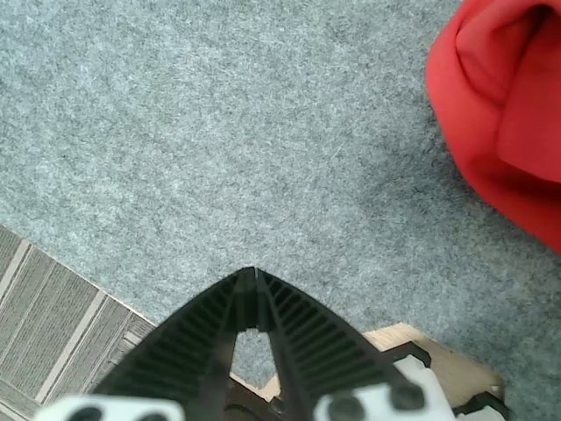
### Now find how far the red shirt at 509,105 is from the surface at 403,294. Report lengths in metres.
As the crow flies, the surface at 403,294 to the red shirt at 509,105 is 0.111 metres.

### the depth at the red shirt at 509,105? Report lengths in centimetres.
The estimated depth of the red shirt at 509,105 from the camera is 16.6 centimetres.

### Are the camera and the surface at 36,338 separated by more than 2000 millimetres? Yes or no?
No

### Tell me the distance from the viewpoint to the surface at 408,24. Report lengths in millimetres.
From the viewpoint of this photo, the surface at 408,24 is 197 millimetres away.

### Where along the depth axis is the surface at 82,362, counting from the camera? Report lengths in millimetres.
From where the picture was taken, the surface at 82,362 is about 1051 millimetres away.

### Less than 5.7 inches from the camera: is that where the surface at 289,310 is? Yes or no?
Yes

